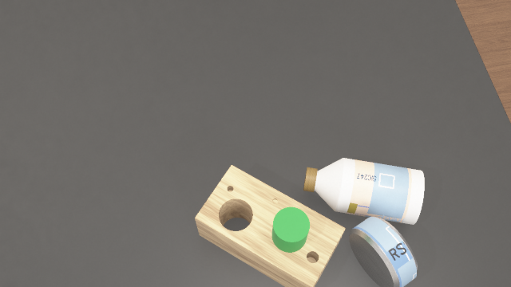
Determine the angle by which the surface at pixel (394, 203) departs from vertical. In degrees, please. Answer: Approximately 46°
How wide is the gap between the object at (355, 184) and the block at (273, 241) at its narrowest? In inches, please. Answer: Approximately 1.0 inches
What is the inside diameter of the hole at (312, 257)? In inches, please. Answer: Approximately 0.5 inches
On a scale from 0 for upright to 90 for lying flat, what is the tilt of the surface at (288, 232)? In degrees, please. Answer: Approximately 90°
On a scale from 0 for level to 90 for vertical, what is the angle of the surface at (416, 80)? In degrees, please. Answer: Approximately 0°
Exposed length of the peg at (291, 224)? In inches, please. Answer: Approximately 1.5 inches
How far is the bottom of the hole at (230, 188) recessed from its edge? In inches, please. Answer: Approximately 0.5 inches
